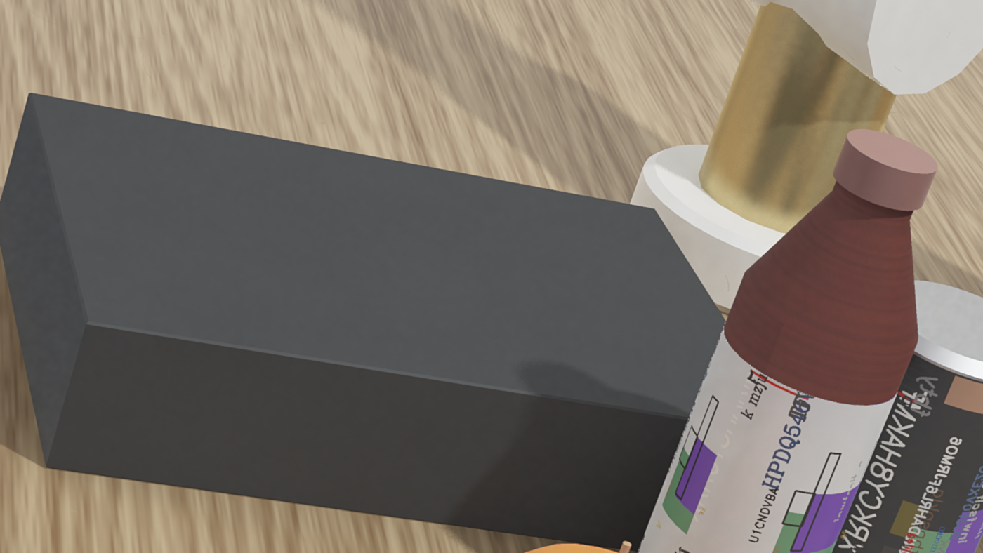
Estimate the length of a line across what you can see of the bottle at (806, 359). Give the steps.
Actual size ≈ 5.8 cm
Endpoints: (723, 327), (896, 394)
Size in pixels = √((896 - 723)² + (394 - 327)²) = 186 px
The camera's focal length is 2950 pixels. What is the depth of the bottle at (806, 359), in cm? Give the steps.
Depth = focal length × actual size / size in pixels = 2950 × 5.8 / 186 = 92.0 cm
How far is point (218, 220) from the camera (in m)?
1.041
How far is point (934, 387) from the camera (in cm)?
96.1
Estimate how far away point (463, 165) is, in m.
1.310
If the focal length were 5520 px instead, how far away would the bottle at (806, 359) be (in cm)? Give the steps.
Depth = focal length × actual size / size in pixels = 5520 × 5.8 / 186 = 172.1 cm
